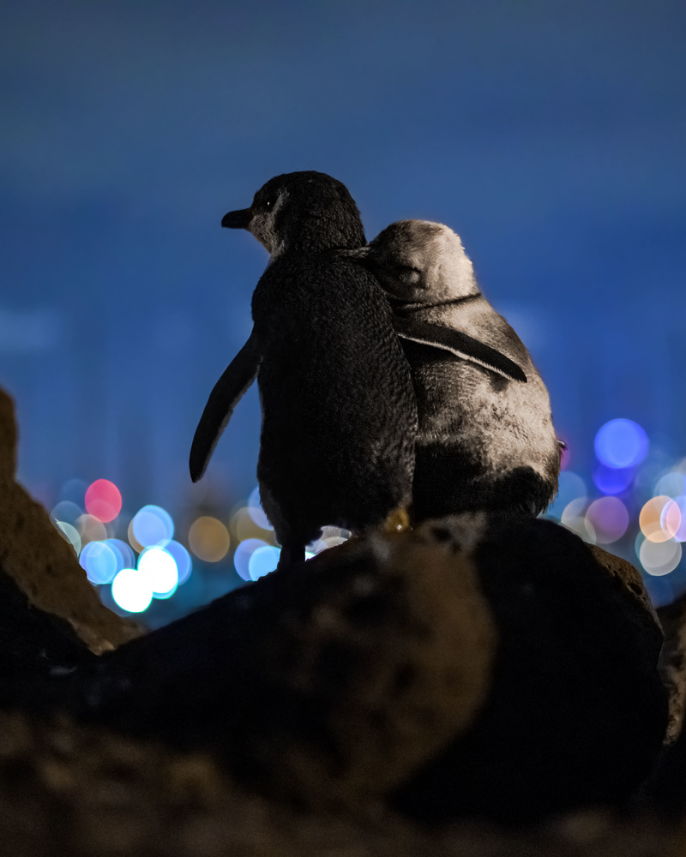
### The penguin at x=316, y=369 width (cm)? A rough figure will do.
15 cm

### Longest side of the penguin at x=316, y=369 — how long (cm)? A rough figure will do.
31 cm

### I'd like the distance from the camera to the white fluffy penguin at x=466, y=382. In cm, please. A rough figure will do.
94 cm

